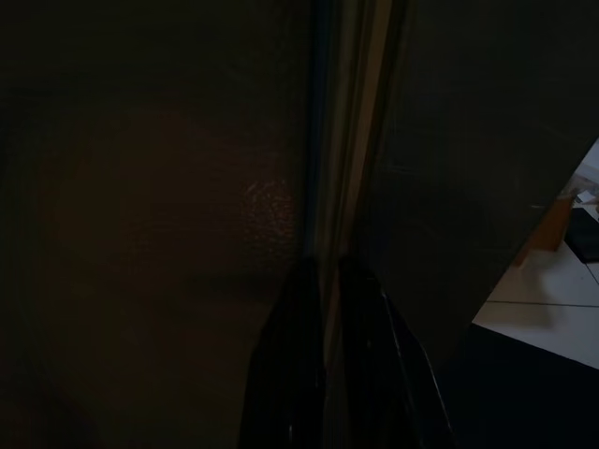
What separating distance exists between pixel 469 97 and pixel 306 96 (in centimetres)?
3.3

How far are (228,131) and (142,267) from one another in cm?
5.4

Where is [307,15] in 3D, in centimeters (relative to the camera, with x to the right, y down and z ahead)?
(0.1, -4.1, 7.1)

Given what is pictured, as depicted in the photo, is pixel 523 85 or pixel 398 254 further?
pixel 398 254

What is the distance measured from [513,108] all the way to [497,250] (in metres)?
0.039

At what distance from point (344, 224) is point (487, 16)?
0.172ft

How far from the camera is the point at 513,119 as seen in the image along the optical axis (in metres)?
0.079

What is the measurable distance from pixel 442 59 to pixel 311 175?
0.120ft

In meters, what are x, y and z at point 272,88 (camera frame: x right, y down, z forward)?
(-0.007, -0.030, 0.080)

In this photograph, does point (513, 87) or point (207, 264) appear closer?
point (513, 87)

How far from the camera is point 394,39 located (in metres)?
0.068

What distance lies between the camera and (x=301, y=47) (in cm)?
7.4

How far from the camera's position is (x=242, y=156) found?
91 millimetres

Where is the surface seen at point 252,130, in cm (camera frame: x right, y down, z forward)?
(-1.2, -2.2, 8.6)

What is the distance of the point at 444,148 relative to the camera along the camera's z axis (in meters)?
0.083

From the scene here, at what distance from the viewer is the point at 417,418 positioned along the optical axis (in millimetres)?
61

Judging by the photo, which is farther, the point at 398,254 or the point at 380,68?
the point at 398,254

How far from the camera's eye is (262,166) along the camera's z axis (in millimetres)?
92

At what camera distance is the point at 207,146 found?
0.089 metres

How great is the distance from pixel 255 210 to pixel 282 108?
0.095ft

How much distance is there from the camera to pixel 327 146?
0.269ft
